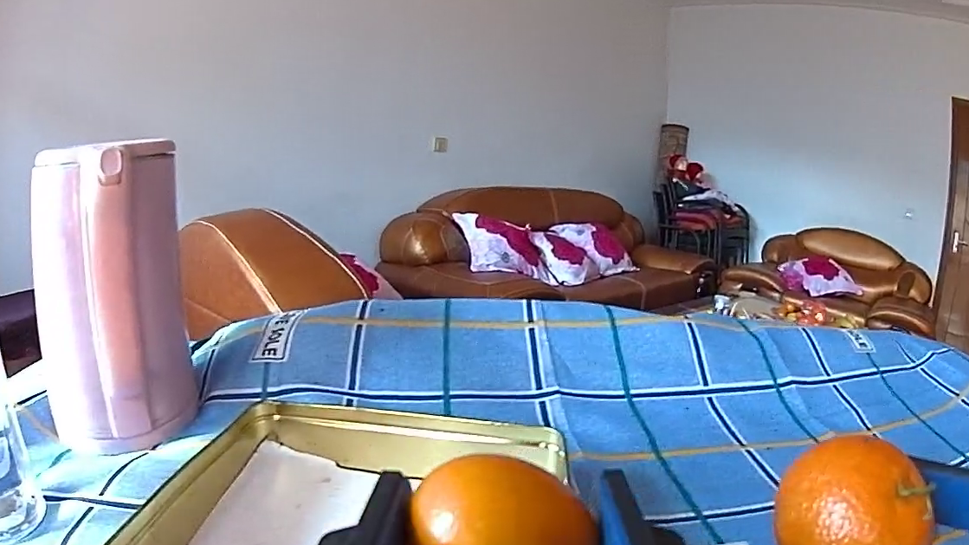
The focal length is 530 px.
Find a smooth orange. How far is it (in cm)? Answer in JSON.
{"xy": [504, 539], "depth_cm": 9.5}
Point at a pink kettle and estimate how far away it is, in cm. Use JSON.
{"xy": [105, 226], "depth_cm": 23.7}
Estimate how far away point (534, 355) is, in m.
0.465
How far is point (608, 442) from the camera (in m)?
0.389
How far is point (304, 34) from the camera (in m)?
2.125
